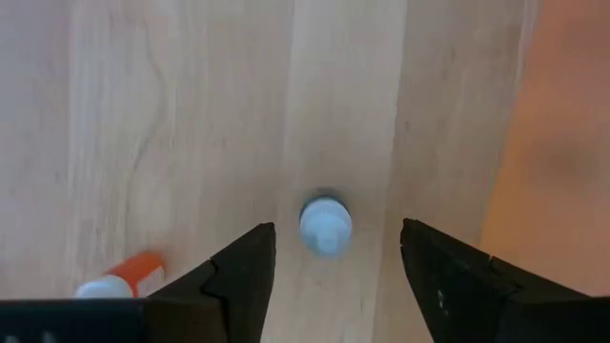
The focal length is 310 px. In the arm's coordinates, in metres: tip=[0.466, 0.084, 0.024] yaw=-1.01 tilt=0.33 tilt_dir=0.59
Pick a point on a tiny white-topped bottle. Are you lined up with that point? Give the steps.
Tiny white-topped bottle: pixel (325, 230)
Where the gripper would land: (336, 228)
Gap right in the image ~ -0.005 m
Gap up in the image ~ 0.002 m
Image right, in the arm's axes = (cos(yaw), sin(yaw)) = (cos(-1.01), sin(-1.01)) = (0.532, -0.847)
Image up, in the arm's axes = (-sin(yaw), cos(yaw)) = (0.847, 0.532)
Move = gap right * image right + gap up * image up = -0.005 * (0.532, -0.847) + 0.002 * (0.847, 0.532) = (-0.001, 0.005) m
New position = tip + move = (0.466, 0.084) + (-0.001, 0.005) = (0.465, 0.089) m
Distance to move = sqrt((-0.001)**2 + 0.005**2) = 0.005 m
Lined up (within 0.02 m)? 0.005 < 0.02, so yes
